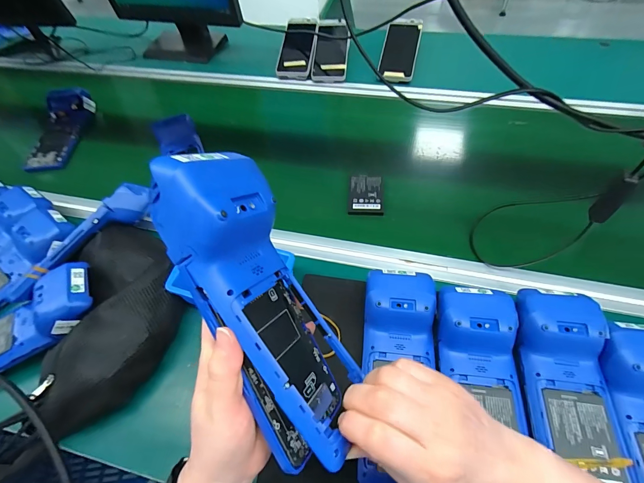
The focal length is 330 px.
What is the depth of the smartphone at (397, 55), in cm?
77.3
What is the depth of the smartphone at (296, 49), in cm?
81.2
